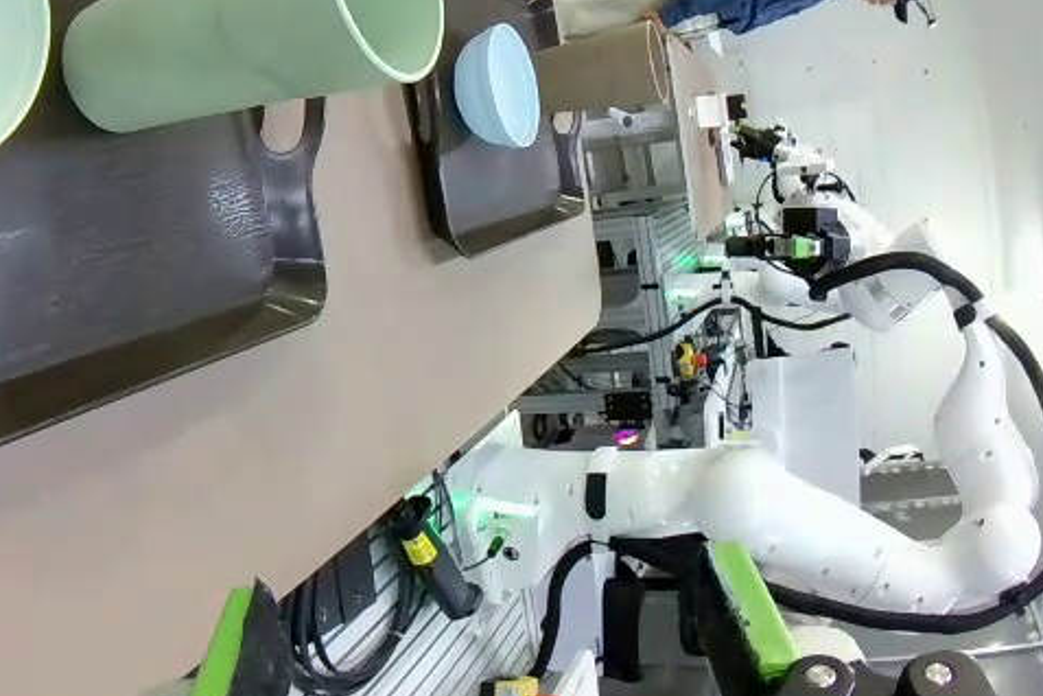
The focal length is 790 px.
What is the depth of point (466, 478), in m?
1.075
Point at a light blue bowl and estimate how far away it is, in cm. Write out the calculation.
Position in the image: (493, 71)
Opposite edges: (486, 31), (505, 145)
Size in the image = sqrt((505 - 486)^2 + (145 - 31)^2) = 116 px
Actual size ≈ 11.3 cm
Distance = focal length * actual size / size in the image = 790 * 11.3 / 116 = 77.0 cm
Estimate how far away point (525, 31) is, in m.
0.891
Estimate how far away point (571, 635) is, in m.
1.280
